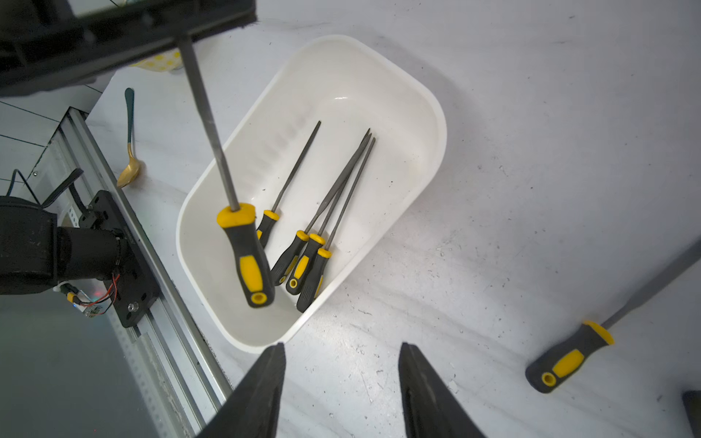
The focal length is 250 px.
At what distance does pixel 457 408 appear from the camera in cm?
6.5

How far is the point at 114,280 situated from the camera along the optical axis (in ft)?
1.11

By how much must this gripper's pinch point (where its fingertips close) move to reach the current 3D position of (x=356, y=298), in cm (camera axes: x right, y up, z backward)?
(1.3, -2.3, -14.8)

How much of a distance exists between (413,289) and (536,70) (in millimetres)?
215

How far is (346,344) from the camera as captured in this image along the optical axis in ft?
0.79

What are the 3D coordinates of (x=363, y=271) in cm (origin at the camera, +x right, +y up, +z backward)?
(2.0, -4.9, -24.5)

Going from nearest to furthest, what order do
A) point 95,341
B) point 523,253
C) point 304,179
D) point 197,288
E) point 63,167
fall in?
point 523,253 → point 197,288 → point 304,179 → point 95,341 → point 63,167

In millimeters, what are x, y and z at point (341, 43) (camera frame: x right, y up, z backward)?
(-2, 146, -218)

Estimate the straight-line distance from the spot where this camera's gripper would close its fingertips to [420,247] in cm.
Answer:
15.5

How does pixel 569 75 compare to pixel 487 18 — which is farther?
pixel 487 18

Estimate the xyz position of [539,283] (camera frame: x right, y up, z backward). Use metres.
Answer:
(0.158, -0.048, -0.198)

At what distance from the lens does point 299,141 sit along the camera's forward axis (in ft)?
0.94

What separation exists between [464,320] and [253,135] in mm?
256

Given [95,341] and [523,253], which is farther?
[95,341]

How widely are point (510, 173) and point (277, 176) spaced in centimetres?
23.8

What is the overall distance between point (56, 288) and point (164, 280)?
199 millimetres

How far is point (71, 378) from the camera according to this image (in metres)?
0.36

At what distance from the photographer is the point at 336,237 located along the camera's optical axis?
25.8cm

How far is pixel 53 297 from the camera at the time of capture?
398mm

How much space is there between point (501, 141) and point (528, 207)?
59mm

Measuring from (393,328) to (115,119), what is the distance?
0.54 m

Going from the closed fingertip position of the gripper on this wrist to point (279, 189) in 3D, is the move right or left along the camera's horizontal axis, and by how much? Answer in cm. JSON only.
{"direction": "left", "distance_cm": 7.5}

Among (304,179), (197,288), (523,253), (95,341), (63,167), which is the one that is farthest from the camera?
(63,167)

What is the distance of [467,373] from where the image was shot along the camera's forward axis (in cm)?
20.5

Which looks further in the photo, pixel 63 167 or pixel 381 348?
pixel 63 167

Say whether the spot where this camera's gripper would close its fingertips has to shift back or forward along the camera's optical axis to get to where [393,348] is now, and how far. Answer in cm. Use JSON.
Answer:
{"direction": "forward", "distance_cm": 13.1}

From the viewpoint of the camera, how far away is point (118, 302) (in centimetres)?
34.0
